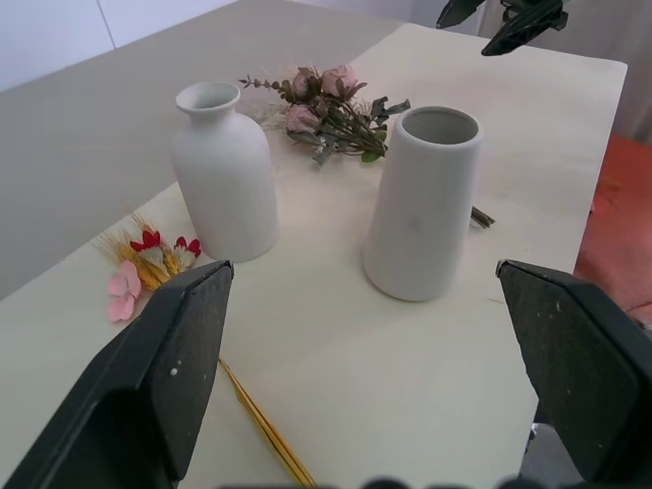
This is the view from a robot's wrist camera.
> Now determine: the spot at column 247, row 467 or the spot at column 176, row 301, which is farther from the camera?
The spot at column 247, row 467.
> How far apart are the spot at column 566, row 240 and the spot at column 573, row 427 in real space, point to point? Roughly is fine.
34 cm.
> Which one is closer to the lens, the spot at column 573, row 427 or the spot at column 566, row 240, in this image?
The spot at column 573, row 427.
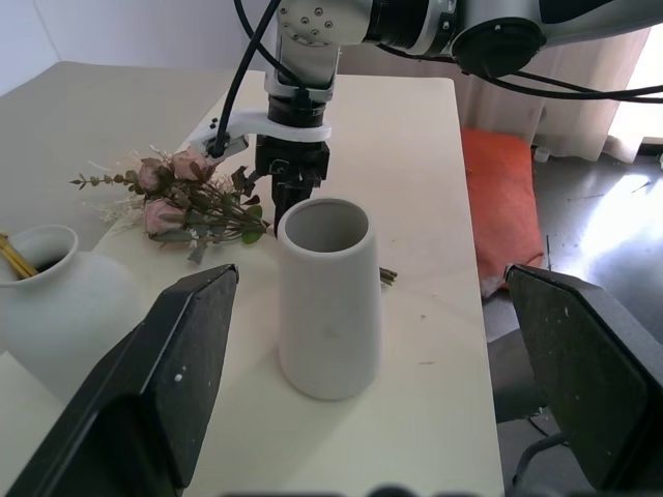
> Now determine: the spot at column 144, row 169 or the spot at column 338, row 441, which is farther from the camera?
The spot at column 144, row 169.
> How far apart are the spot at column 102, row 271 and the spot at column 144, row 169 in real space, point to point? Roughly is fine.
18 cm.
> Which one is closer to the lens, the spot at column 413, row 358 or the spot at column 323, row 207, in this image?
The spot at column 323, row 207.
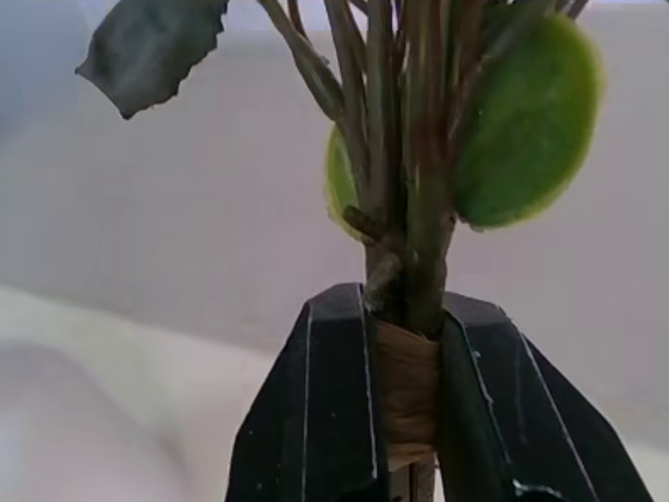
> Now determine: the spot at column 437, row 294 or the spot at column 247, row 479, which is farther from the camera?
The spot at column 437, row 294.
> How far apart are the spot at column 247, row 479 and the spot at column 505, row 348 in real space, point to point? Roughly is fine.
3 cm.
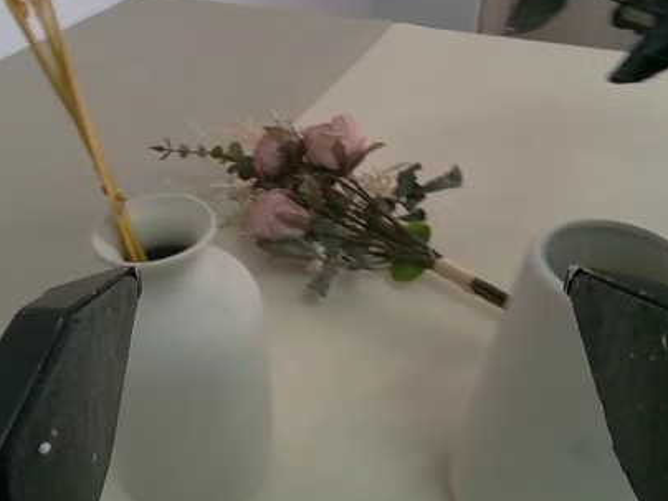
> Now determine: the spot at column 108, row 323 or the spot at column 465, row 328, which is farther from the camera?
The spot at column 465, row 328.
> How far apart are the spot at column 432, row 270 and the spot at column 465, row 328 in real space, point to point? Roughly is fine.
4 cm.
